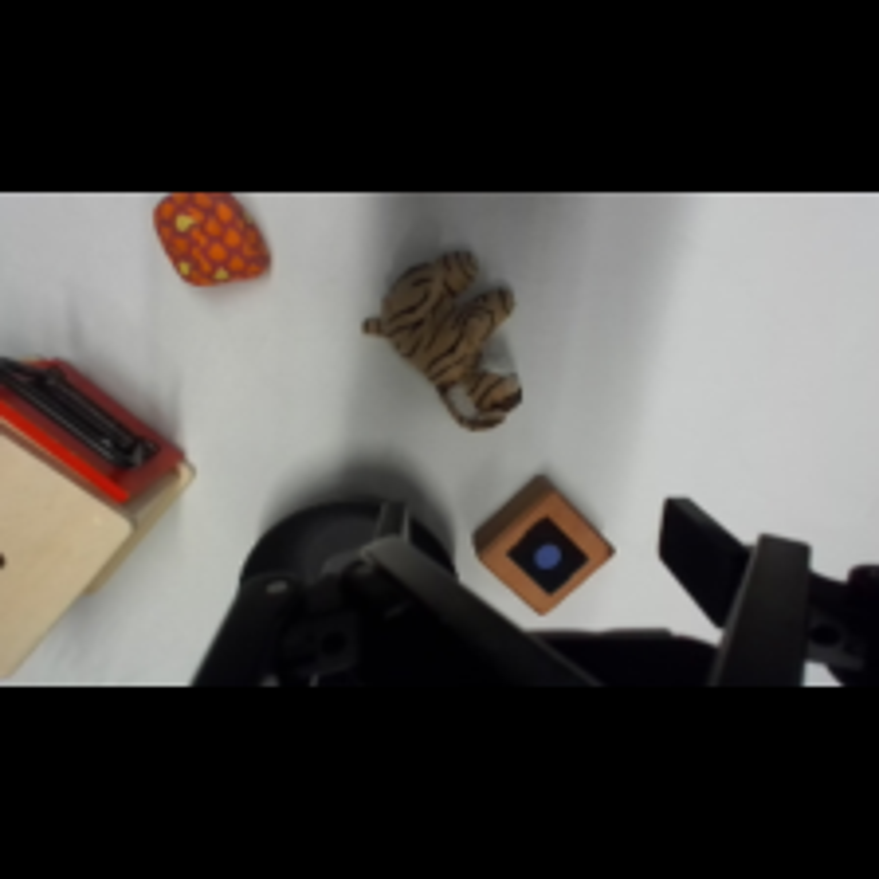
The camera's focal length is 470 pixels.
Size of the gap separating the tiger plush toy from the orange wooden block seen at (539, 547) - 7.7 cm
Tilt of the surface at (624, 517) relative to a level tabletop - 0 deg
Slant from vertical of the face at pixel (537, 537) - 89 deg
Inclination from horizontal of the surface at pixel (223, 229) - 26 deg
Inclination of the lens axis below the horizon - 76 deg
